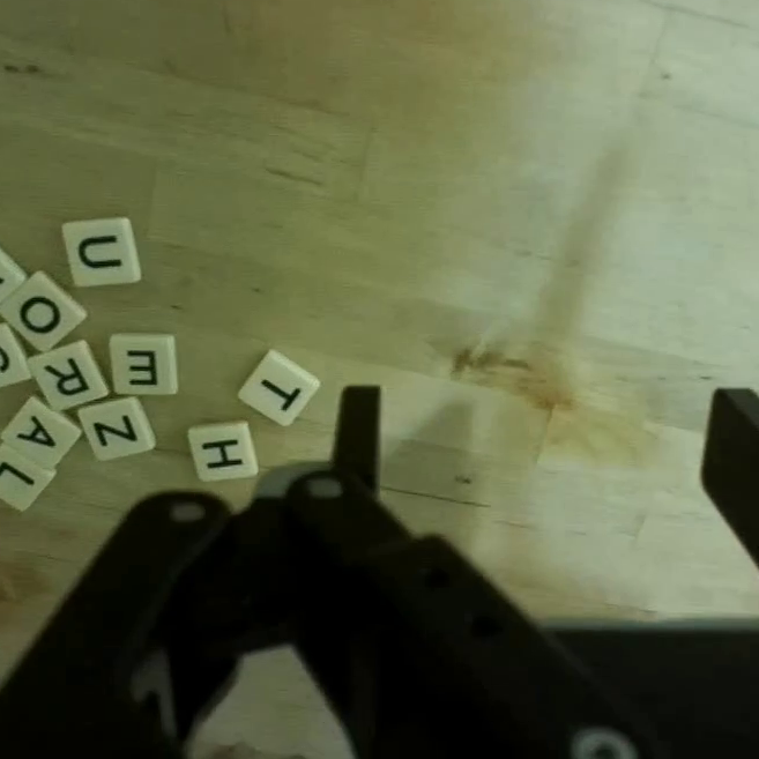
Query: Poking the letter tiles near (68, 374) so it moves toward the image's vertical centre line: left or right side?
Result: left
Query: Which half of the frame is the better place to drop a tool that must not touch the letter tiles near (68, 374), right or left?
Result: right
